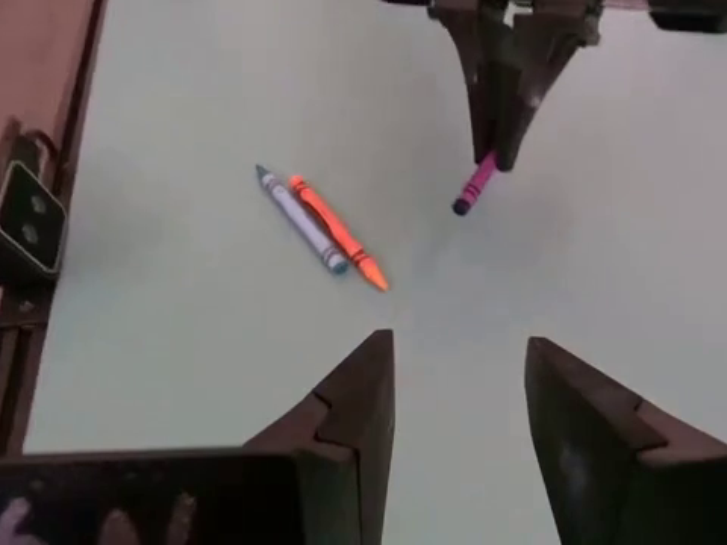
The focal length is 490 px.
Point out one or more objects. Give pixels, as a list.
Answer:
- purple crayon (474, 185)

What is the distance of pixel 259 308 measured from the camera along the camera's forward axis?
25.8cm

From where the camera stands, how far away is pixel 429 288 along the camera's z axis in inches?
10.35

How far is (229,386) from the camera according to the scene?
9.25 inches

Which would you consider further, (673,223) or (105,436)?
(673,223)

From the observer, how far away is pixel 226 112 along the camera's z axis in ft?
1.099

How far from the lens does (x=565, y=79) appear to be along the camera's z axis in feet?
1.186

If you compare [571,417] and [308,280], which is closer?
[571,417]

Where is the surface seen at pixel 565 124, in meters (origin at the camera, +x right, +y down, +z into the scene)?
(0.144, -0.105, 0.335)

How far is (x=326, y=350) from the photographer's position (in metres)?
0.245

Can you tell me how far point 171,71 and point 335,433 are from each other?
35.6cm

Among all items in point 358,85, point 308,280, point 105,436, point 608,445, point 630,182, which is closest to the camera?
point 608,445

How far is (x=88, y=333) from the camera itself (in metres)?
0.251

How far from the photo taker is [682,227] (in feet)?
0.941

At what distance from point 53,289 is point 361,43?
0.265m

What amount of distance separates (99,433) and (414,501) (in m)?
0.138

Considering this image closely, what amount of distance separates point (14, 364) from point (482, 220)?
0.249 m

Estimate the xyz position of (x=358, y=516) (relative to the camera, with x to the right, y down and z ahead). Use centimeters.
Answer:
(-0.1, 3.4, 6.8)
